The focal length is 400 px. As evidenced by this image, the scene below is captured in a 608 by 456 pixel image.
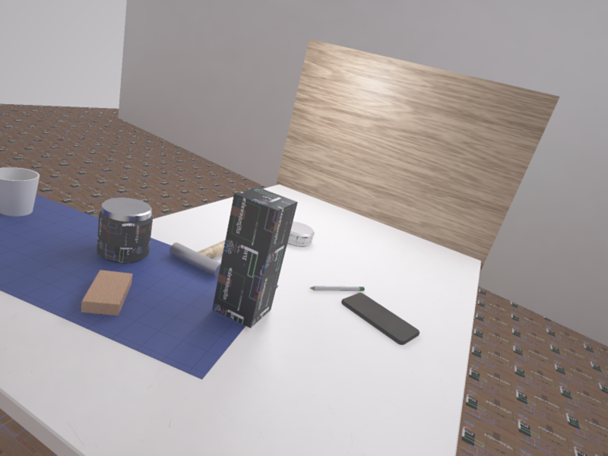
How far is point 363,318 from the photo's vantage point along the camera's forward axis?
29.14 inches

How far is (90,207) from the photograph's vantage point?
8.462 ft

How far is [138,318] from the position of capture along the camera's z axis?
592mm

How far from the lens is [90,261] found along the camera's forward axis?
27.51 inches

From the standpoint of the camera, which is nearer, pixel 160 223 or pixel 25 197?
pixel 25 197

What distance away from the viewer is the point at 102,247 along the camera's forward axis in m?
0.703

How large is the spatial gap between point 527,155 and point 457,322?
0.567 meters

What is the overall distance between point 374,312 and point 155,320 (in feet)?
1.287

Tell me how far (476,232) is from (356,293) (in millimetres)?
568

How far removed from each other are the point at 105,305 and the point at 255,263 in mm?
224

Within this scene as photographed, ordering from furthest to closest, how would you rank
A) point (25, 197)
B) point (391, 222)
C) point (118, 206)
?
point (391, 222) > point (25, 197) > point (118, 206)

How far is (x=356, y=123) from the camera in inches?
50.42

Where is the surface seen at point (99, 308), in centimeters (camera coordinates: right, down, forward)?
(-29.5, 11.6, 57.6)

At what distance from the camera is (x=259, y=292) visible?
0.613m

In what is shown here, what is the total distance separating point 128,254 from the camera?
0.709 m

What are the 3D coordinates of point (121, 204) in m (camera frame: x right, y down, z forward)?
(-0.327, -0.042, 0.714)
